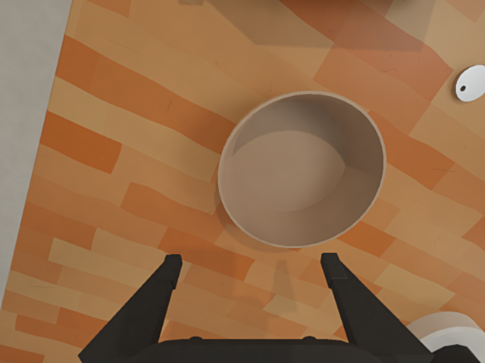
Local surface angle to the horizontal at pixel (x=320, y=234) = 85 degrees
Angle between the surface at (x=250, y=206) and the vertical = 19 degrees
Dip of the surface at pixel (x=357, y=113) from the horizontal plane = 84 degrees
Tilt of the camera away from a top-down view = 23 degrees
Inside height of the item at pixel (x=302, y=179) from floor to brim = 3.5 cm
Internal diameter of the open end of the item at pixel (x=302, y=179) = 9.7 cm
